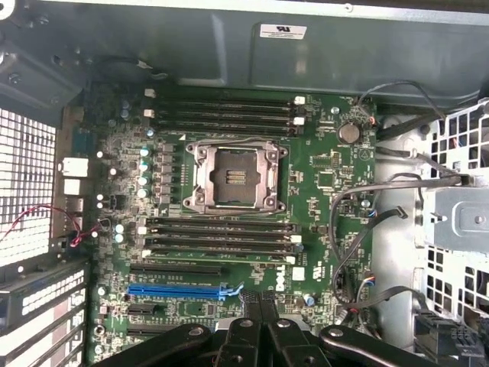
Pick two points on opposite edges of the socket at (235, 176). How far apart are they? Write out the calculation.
Actual size ≈ 7.2 cm
Opposite edges: (235, 141), (235, 212)
Size in the image = 212 − 141 = 71 px
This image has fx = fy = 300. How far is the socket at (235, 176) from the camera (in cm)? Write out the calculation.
Distance = focal length × actual size ÷ size in the image = 300 × 7.2 ÷ 71 = 30.4 cm
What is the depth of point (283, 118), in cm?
31.0
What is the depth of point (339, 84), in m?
0.29
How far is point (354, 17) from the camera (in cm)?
16.9
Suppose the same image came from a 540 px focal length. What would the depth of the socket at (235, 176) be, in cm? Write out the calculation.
Distance = focal length × actual size ÷ size in the image = 540 × 7.2 ÷ 71 = 54.8 cm
